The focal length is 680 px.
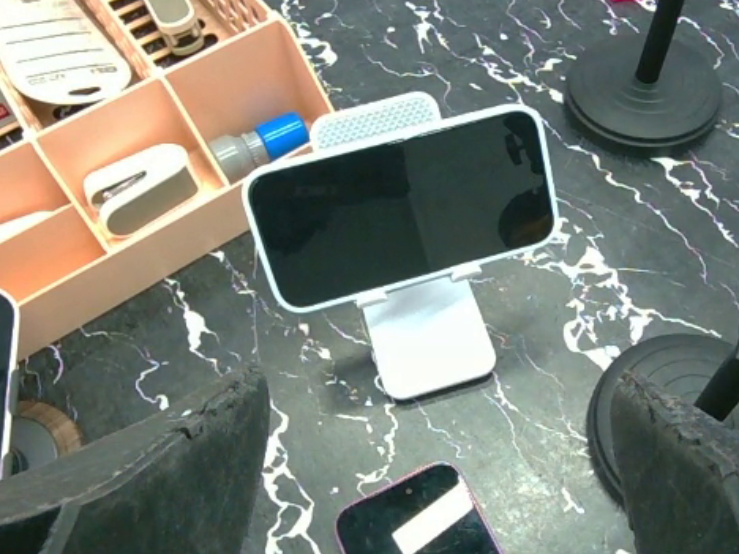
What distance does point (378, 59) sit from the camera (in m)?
0.540

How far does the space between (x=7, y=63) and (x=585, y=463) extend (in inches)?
18.87

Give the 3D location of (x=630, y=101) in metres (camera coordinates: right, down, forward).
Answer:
(0.181, -0.121, 0.459)

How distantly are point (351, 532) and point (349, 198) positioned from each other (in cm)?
17.0

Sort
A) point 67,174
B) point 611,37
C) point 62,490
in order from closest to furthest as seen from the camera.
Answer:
point 62,490 → point 67,174 → point 611,37

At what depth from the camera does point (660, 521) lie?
10.9 centimetres

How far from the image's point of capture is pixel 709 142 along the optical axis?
17.80 inches

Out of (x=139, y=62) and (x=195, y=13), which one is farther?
(x=195, y=13)

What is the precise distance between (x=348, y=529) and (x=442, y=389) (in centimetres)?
9.2

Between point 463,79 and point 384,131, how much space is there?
0.680ft

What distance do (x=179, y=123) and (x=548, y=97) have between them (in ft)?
0.844

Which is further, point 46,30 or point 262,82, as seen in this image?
point 46,30

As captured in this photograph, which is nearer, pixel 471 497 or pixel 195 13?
pixel 471 497

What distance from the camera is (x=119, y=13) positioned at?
600 mm

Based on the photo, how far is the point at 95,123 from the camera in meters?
0.425

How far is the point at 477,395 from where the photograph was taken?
0.381 meters

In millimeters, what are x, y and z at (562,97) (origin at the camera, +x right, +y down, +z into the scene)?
(141, -131, 489)

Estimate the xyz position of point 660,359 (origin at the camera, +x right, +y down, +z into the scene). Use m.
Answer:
(0.165, 0.046, 0.370)

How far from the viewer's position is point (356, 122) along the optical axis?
1.115 ft

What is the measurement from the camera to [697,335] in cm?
37.7

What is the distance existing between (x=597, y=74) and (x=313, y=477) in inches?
13.24

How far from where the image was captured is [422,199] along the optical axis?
1.114ft

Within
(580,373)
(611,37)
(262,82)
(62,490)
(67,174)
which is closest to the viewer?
(62,490)
